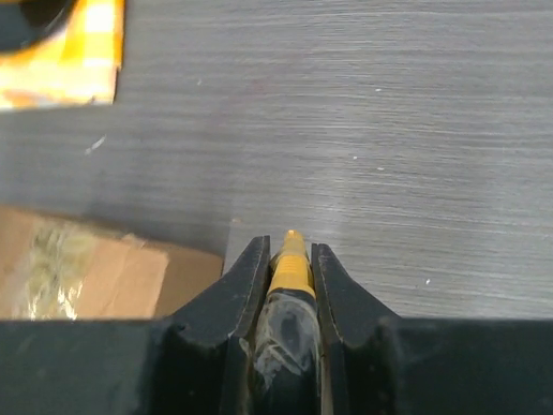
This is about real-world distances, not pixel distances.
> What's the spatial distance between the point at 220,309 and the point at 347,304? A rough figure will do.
0.03 m
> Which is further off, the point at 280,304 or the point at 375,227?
The point at 375,227
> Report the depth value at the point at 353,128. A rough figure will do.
0.33 m
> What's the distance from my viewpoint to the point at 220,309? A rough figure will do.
0.09 m
